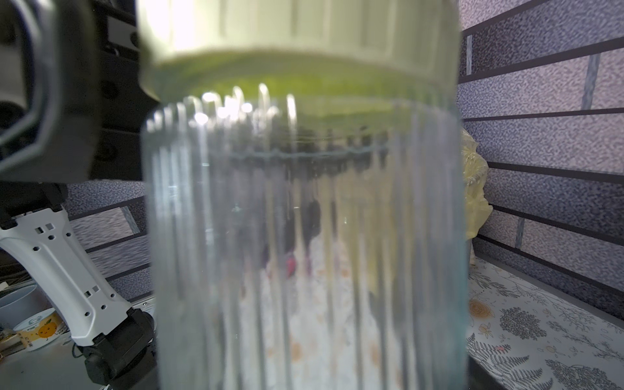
Checking: how far is the spot at pixel [539, 71] from my camera right now?

14.8in.

depth of the spot at pixel [529, 317]

14.9in.

Quick one: depth of the spot at pixel [531, 296]?

16.2in.

What's the distance from my viewpoint to the spot at pixel [63, 263]?

12.2in.

I'd like the distance from the camera to the spot at pixel [469, 121].

20.0in.

Could you check if the spot at pixel [522, 94] is closer to the camera than 7in? (yes/no)

No.

Report the depth value at the spot at pixel [149, 304].

24.9in.

